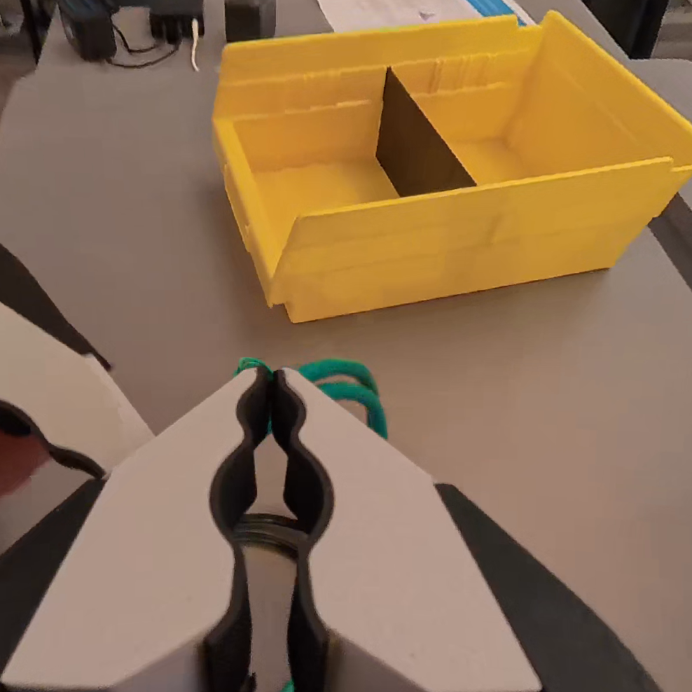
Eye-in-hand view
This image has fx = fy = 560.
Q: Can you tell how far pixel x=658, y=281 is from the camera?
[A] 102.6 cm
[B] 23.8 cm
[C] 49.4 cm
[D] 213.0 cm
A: C
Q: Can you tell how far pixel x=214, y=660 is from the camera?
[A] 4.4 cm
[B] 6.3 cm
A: B
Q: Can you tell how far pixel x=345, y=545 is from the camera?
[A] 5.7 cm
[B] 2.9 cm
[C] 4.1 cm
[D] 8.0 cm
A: D
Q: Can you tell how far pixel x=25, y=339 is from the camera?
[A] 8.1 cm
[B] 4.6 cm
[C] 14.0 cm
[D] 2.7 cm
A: C
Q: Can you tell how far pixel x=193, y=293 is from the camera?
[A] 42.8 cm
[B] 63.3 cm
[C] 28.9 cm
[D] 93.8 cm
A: A
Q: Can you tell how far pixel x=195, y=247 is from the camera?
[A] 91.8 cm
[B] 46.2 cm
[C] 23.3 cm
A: B
